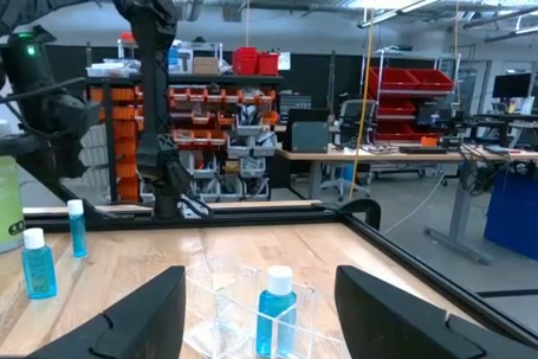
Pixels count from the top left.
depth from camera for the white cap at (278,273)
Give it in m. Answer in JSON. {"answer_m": 0.350}
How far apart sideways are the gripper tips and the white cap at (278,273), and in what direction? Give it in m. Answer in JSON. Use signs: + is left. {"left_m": -0.038}
